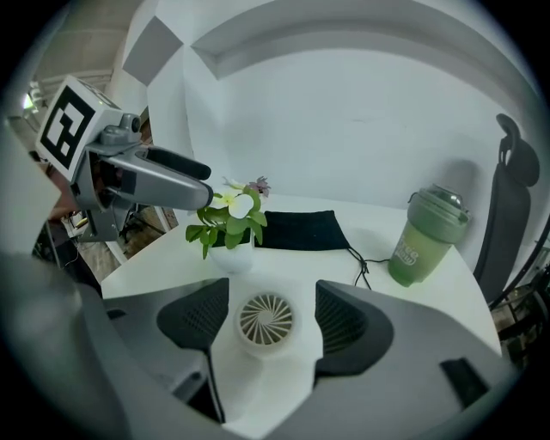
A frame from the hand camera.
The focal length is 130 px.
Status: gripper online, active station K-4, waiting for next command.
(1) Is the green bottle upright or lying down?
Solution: The green bottle is upright.
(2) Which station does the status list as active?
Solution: The active station is K-4.
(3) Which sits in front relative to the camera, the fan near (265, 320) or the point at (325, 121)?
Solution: fan near (265, 320)
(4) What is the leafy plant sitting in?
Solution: The plant is in a small white pot.
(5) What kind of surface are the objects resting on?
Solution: They are on a white tabletop against a pale wall.
